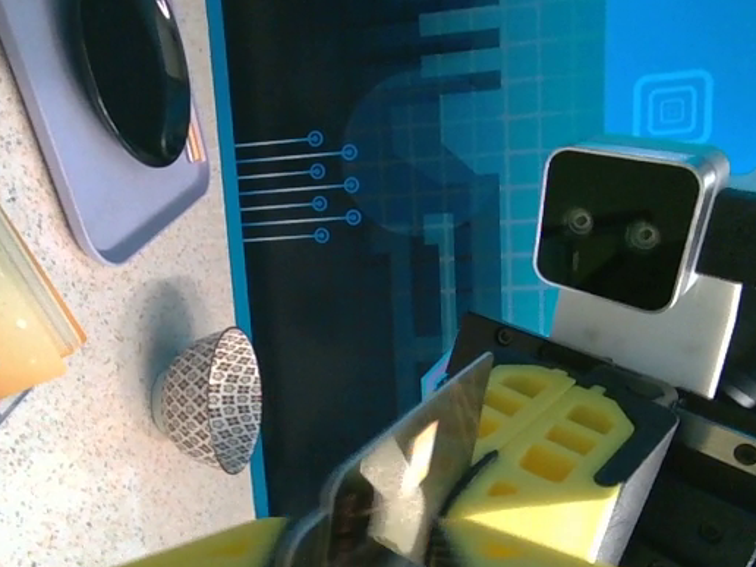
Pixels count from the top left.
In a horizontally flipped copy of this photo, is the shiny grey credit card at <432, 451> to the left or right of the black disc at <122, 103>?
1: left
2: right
1

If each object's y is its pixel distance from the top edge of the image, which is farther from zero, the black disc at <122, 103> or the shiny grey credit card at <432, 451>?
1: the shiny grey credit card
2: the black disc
1

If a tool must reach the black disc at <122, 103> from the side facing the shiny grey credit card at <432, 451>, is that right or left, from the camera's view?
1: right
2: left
1

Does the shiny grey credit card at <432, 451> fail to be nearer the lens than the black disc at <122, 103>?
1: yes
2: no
2

